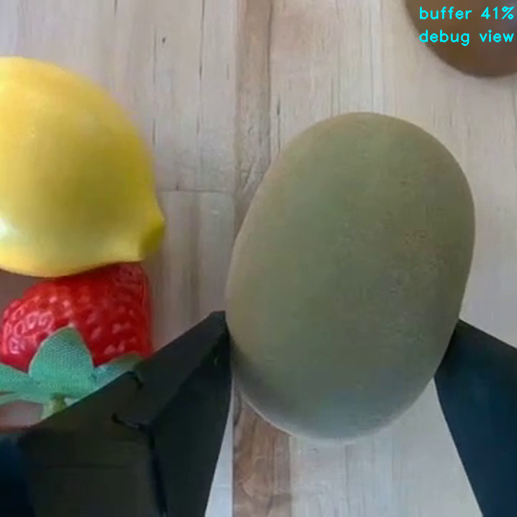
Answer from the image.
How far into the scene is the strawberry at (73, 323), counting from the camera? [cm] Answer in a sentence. The depth is 9.0 centimeters.
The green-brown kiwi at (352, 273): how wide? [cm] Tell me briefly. Roughly 4.6 centimeters.
